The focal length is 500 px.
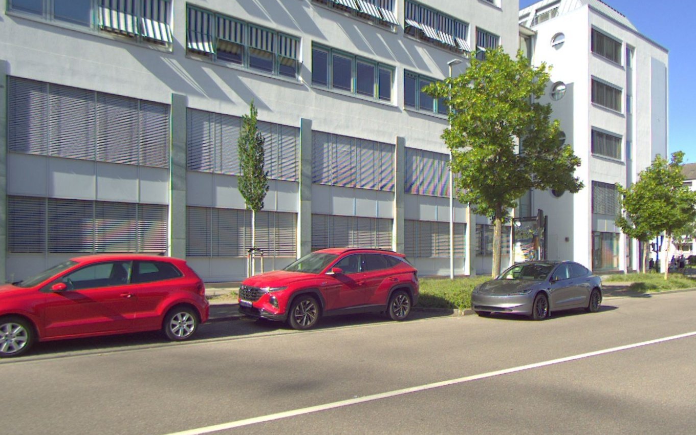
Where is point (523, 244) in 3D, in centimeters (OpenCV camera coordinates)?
(646, 95, 1828)

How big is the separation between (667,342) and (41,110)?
1797 centimetres

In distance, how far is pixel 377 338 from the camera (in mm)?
9020

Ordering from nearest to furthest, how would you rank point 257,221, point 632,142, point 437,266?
1. point 257,221
2. point 437,266
3. point 632,142

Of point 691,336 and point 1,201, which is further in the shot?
point 1,201

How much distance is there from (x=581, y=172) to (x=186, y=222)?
2831cm

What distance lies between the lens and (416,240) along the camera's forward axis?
2604cm

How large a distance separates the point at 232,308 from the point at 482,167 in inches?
386

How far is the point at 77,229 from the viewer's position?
1695 cm

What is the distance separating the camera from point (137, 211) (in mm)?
18109

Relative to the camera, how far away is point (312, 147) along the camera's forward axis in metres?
22.4

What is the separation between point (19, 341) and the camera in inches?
294

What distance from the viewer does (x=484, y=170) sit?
1545 cm

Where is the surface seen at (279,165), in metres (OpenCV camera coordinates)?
(-2.83, -2.09, 21.36)

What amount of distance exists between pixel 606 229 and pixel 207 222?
30697 mm

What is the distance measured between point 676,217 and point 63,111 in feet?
88.2

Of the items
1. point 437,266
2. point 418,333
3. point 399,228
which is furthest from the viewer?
point 437,266

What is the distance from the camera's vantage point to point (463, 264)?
91.7 ft

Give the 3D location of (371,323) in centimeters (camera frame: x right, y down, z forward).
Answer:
(53, 227, 1111)

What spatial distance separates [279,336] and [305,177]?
1324cm

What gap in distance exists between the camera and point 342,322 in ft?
36.1

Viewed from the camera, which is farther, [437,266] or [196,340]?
[437,266]

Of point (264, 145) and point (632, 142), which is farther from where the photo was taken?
point (632, 142)
